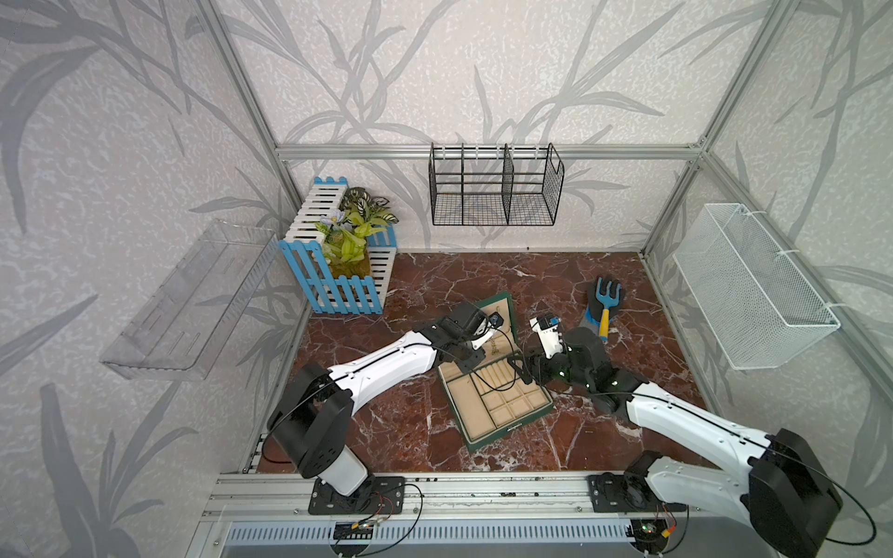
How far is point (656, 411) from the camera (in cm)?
53.9
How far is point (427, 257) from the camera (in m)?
1.215
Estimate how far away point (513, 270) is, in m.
1.176
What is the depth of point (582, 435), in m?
0.839
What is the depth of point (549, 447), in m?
0.819
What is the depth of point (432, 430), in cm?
84.3
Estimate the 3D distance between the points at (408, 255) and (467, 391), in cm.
56.5
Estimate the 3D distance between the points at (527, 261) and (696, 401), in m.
0.628
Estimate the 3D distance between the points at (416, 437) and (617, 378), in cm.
49.3
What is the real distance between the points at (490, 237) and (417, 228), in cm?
26.2
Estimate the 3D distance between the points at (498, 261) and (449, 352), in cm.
62.5
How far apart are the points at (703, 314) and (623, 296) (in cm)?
29.4
